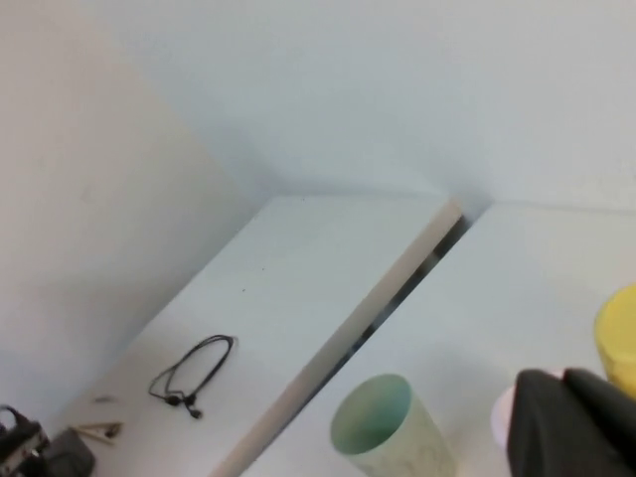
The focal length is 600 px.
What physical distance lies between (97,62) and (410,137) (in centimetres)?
60.3

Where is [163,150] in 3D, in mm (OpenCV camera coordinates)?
(-281, -186, 1115)

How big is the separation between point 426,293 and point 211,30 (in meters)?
0.45

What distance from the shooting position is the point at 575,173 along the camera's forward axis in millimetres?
604

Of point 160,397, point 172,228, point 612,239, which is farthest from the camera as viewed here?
point 172,228

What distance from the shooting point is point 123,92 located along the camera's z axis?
3.489 ft

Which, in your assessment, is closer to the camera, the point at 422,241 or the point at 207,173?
the point at 422,241

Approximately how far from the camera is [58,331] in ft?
3.59

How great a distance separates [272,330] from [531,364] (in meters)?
0.35

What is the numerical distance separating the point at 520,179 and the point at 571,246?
0.09 metres

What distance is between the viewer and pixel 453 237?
78.6 centimetres

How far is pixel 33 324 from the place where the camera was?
3.509 feet

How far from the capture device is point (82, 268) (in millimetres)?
1093

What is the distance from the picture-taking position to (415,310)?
2.276ft

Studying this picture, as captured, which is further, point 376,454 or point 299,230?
point 299,230

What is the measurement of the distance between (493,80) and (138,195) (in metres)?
0.73

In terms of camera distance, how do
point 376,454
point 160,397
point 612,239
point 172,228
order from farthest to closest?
1. point 172,228
2. point 160,397
3. point 612,239
4. point 376,454

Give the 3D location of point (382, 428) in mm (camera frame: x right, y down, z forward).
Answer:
(54, 145, 495)

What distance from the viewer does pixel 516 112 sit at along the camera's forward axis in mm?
584

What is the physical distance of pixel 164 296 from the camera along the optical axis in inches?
46.46

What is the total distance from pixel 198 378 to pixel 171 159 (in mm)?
480

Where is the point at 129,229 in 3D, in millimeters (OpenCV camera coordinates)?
(-343, -41, 1116)

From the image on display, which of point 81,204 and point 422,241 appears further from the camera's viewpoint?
point 81,204
